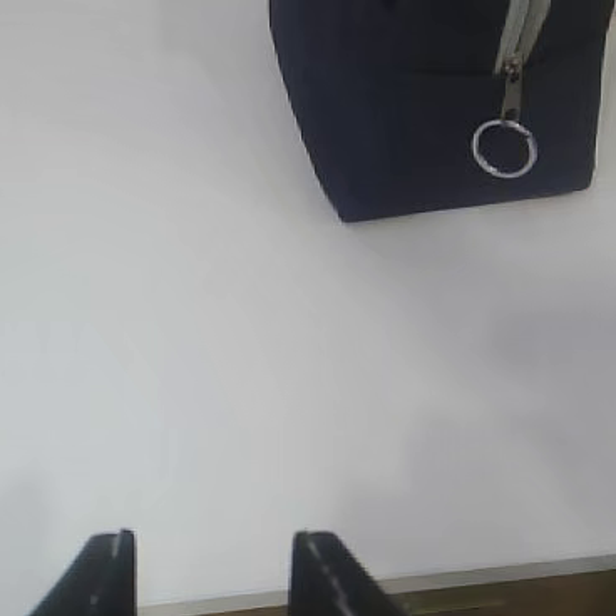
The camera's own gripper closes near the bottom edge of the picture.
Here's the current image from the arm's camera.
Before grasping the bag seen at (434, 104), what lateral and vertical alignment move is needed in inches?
right 4.4 inches; up 2.0 inches
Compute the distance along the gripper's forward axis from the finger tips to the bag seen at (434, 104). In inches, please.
approx. 12.7 inches
